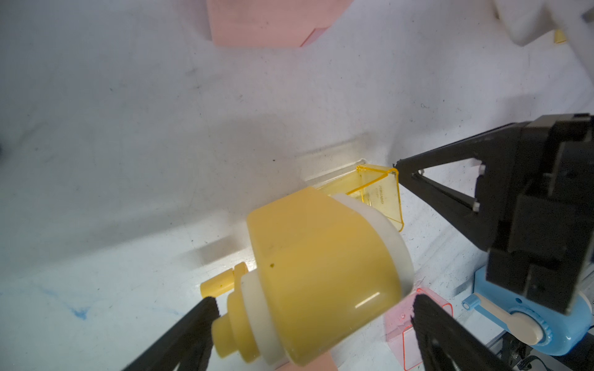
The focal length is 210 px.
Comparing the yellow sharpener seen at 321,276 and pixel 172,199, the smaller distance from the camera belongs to the yellow sharpener seen at 321,276.
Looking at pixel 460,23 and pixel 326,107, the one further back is pixel 460,23.
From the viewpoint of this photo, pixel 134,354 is 5.1 in away.
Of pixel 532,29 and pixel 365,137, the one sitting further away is pixel 365,137.
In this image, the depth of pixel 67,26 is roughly 3.6 in.
